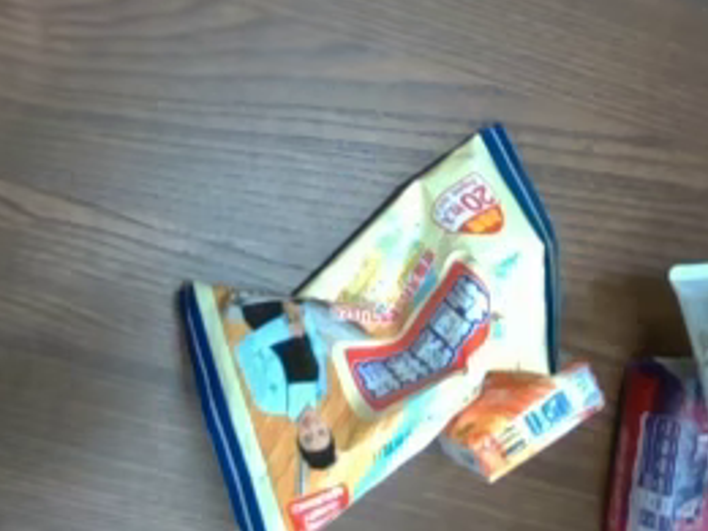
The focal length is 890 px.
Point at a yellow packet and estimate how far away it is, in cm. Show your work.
Location: (344, 366)
Edge pixels: (213, 438), (557, 255)
Size in pixels = sqrt((557 - 213)^2 + (438 - 255)^2) = 390 px
True size: about 19.8 cm
Depth = focal length * true size / size in pixels = 890 * 19.8 / 390 = 45.2 cm
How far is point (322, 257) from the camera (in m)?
0.468
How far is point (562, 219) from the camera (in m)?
0.492
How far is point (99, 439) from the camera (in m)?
0.445
